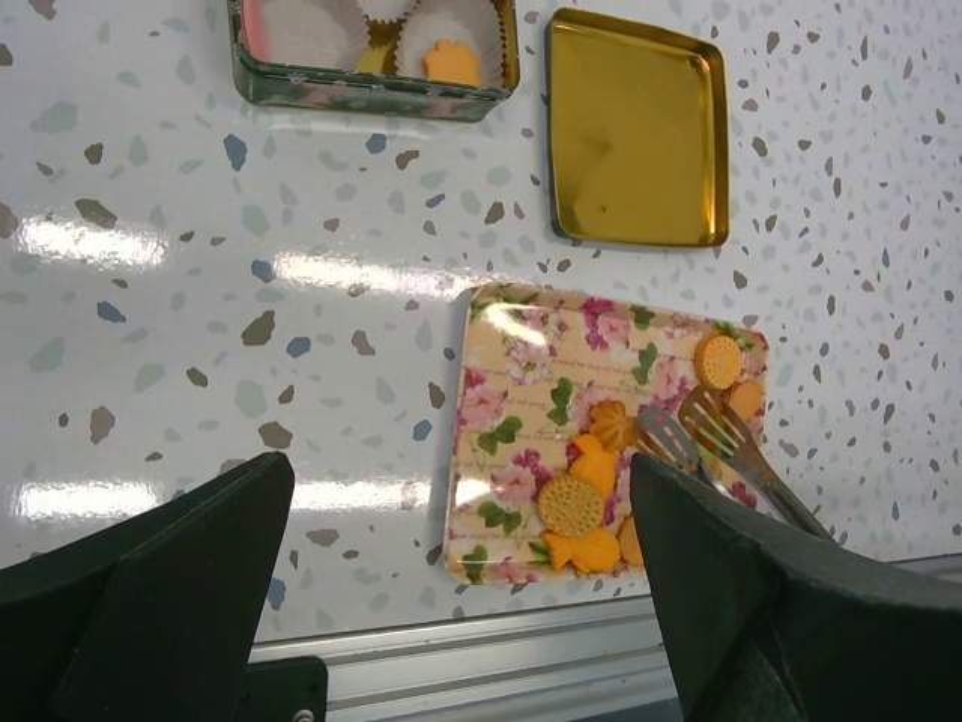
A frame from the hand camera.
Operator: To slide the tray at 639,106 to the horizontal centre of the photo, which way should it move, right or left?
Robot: Left.
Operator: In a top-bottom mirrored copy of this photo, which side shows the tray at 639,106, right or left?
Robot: Right.
